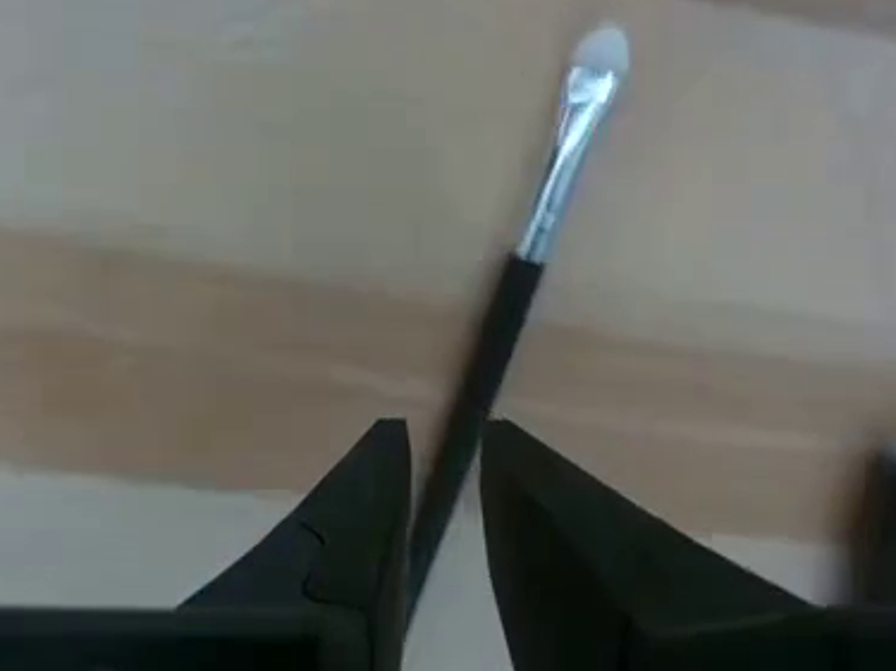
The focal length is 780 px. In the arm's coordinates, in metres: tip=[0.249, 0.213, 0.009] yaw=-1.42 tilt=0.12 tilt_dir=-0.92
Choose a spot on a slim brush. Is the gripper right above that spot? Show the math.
Slim brush: at (524, 273)
Going straight down, the gripper lands at: (416, 377)
Error right in the picture ≈ 0.017 m
Error up in the picture ≈ 0.019 m
Picture right, in the arm's axes = (cos(yaw), sin(yaw)) = (cos(-1.42), sin(-1.42)) = (0.150, -0.989)
Picture up, in the arm's axes = (-sin(yaw), cos(yaw)) = (0.989, 0.150)
Move = error right × picture right + error up × picture up = 0.017 × (0.150, -0.989) + 0.019 × (0.989, 0.150) = (0.021, -0.014) m
Goal = tip + move = (0.249, 0.213) + (0.021, -0.014) = (0.270, 0.199) m
Length of the move = √(0.021² + (-0.014)²) = 0.025 m
Lined up (within 0.02 m)? 0.025 ≥ 0.02, so no
